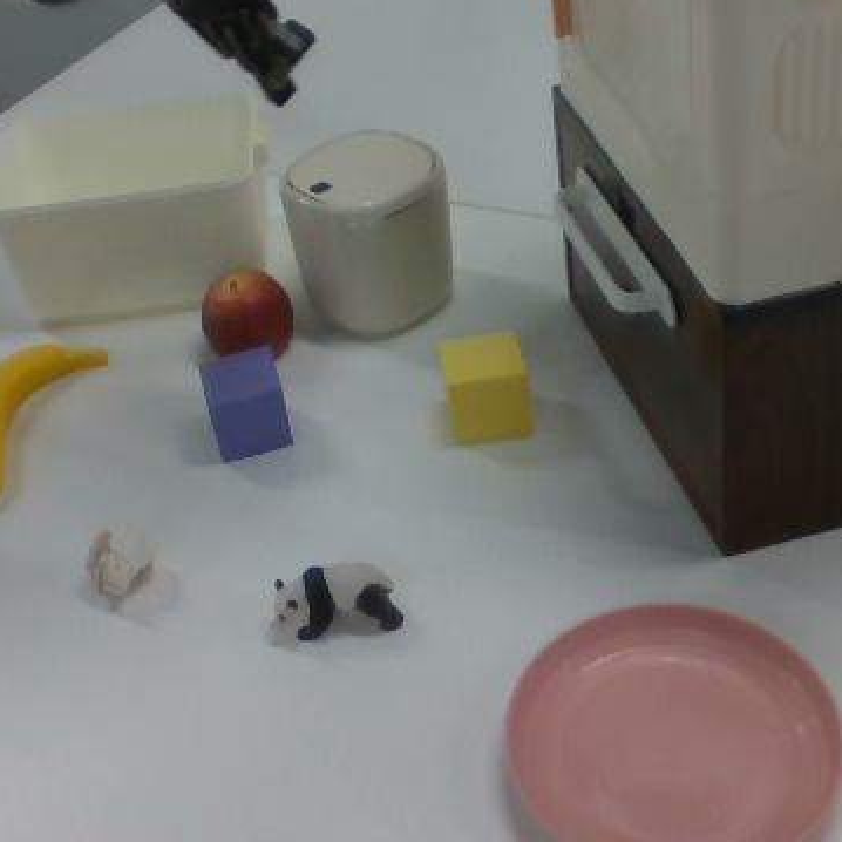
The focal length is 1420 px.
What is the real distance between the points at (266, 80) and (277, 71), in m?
0.040
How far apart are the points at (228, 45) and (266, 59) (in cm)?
3.0
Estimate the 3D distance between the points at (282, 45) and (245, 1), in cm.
4.7
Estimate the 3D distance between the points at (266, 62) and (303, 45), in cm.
6.0
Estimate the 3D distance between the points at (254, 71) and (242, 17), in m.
0.083
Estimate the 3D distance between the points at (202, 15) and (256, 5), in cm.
3.7
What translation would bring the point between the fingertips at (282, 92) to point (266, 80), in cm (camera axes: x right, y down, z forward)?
-0.9, -0.4, -3.1
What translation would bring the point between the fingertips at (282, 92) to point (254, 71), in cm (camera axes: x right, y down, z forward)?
-1.8, -1.1, -3.0
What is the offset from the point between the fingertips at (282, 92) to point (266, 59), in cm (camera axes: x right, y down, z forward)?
-0.8, -1.7, -4.8
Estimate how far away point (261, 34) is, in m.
0.964
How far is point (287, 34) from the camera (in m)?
0.962
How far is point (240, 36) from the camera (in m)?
0.976
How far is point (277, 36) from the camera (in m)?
0.964
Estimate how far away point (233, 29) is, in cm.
96.9
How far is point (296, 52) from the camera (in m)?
0.964
